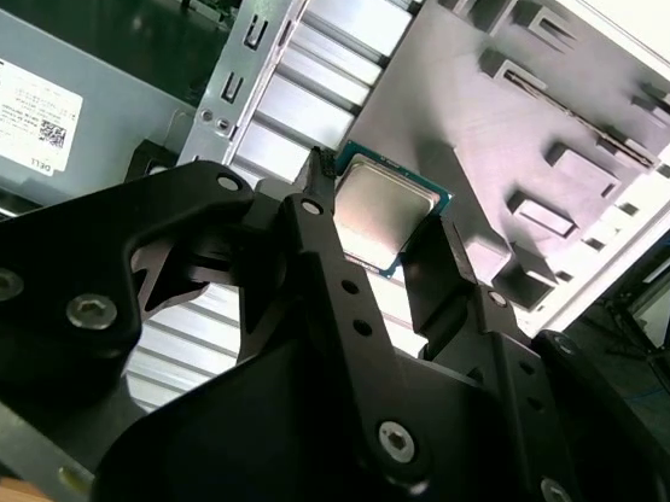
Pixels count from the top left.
Figure out whether the point at [511, 128] or the point at [488, 245] is nearer the camera.
A: the point at [488, 245] B: the point at [511, 128]
-> A
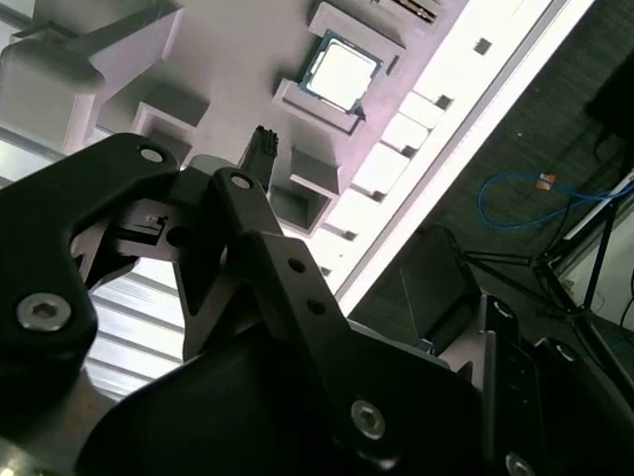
Figure out whether the point at [38, 202] or the point at [177, 176] is nearer the camera.
A: the point at [38, 202] B: the point at [177, 176]
-> A
